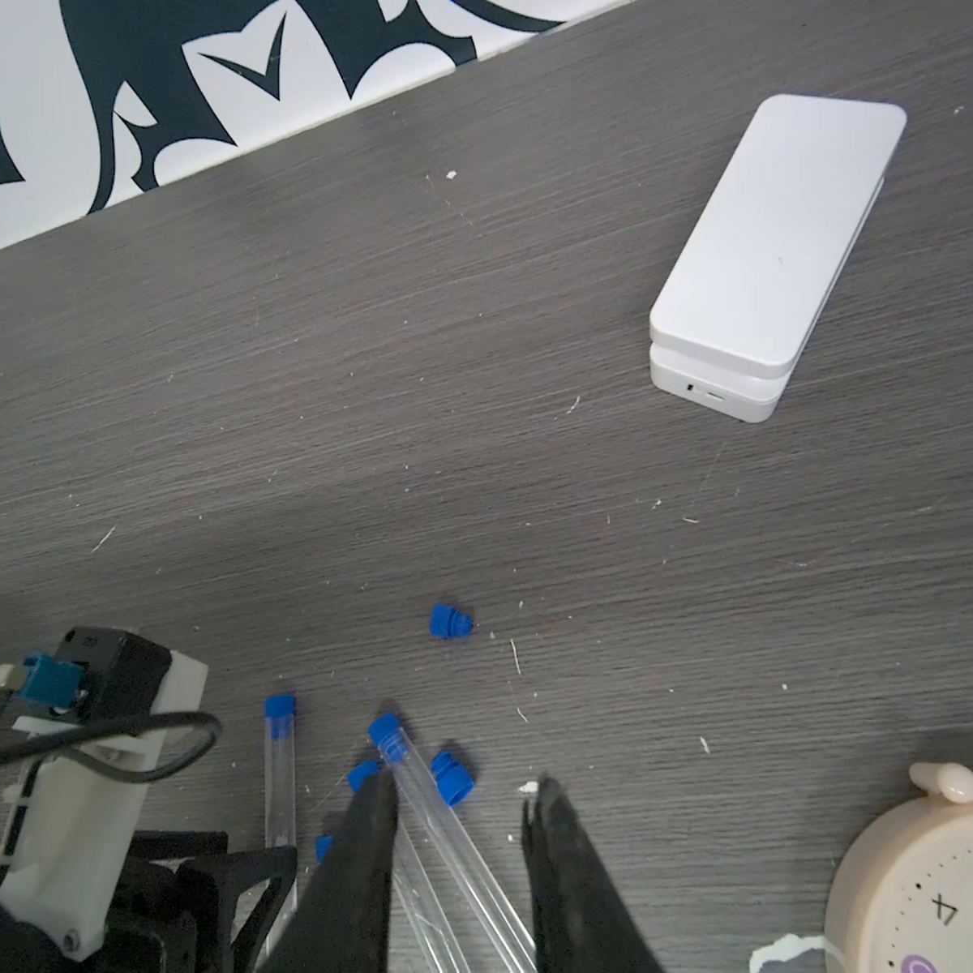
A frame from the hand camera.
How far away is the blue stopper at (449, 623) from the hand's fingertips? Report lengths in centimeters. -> 19.1cm.
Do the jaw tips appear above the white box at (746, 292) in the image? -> Nope.
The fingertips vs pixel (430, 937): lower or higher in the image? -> Higher.
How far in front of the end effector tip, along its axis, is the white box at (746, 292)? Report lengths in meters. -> 0.200m.
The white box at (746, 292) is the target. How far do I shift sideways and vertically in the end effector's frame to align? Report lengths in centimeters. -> Right by 12.1cm; up by 5.3cm.
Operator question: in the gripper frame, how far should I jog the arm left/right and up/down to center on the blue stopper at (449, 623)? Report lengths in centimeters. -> Left by 1.7cm; down by 9.7cm.
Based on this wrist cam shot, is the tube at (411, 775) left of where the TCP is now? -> Yep.
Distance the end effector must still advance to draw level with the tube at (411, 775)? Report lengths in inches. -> 4.8in.
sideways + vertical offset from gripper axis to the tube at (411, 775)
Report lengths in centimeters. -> Left by 3.5cm; down by 15.2cm.
